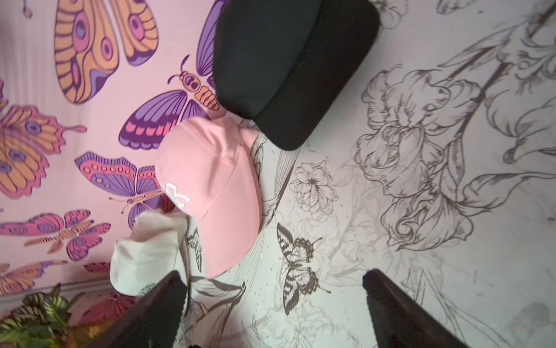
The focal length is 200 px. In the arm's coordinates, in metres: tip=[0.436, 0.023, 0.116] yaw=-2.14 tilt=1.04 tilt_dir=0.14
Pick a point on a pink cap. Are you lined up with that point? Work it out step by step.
Pink cap: pixel (205, 170)
Where the gripper would land if lowered vertically: (370, 258)
Offset right in the image ≈ -0.163 m
Offset up in the image ≈ 0.087 m
Image right, in the arm's axes = (cos(yaw), sin(yaw)) = (cos(-2.14), sin(-2.14)) = (-0.539, -0.842)
Image up, in the arm's axes = (-sin(yaw), cos(yaw)) = (0.842, -0.539)
Move = offset right × image right + offset up × image up = -0.163 × (-0.539, -0.842) + 0.087 × (0.842, -0.539) = (0.161, 0.090) m
New position = tip + move = (0.436, 0.023) + (0.161, 0.090) = (0.597, 0.113) m
Distance to move = √(0.161² + 0.090²) = 0.184 m
Lined up (within 0.02 m)? 0.184 ≥ 0.02, so no
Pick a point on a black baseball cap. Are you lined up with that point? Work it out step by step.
Black baseball cap: pixel (292, 48)
Where the gripper would land if lowered vertically: (370, 258)
Offset right in the image ≈ -0.048 m
Offset up in the image ≈ 0.209 m
Image right, in the arm's axes = (cos(yaw), sin(yaw)) = (cos(-2.14), sin(-2.14)) = (-0.539, -0.842)
Image up, in the arm's axes = (-sin(yaw), cos(yaw)) = (0.842, -0.539)
Move = offset right × image right + offset up × image up = -0.048 × (-0.539, -0.842) + 0.209 × (0.842, -0.539) = (0.202, -0.072) m
New position = tip + move = (0.436, 0.023) + (0.202, -0.072) = (0.638, -0.049) m
Distance to move = √(0.202² + (-0.072)²) = 0.214 m
Lined up (within 0.02 m)? 0.214 ≥ 0.02, so no
